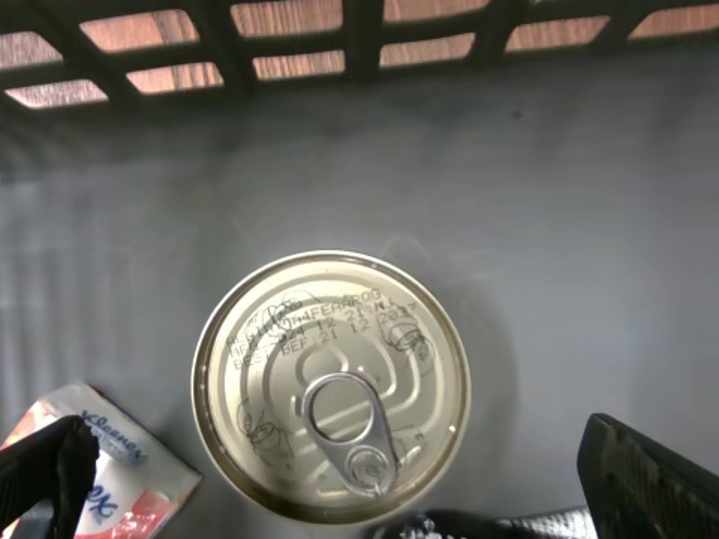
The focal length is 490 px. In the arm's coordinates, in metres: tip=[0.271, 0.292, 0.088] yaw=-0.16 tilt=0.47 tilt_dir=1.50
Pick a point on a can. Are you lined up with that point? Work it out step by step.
Can: pixel (331, 375)
Where the gripper would land: (339, 394)
Error right in the image ≈ -0.002 m
Error up in the image ≈ 0.006 m
Image right, in the arm's axes = (cos(yaw), sin(yaw)) = (cos(-0.16), sin(-0.16)) = (0.987, -0.159)
Image up, in the arm's axes = (-sin(yaw), cos(yaw)) = (0.159, 0.987)
Move = error right * image right + error up * image up = -0.002 * (0.987, -0.159) + 0.006 * (0.159, 0.987) = (-0.001, 0.006) m
Target = tip + move = (0.271, 0.292) + (-0.001, 0.006) = (0.270, 0.298) m
Length of the move = sqrt((-0.001)^2 + 0.006^2) = 0.006 m
Lined up (within 0.02 m)? 0.006 < 0.02, so yes
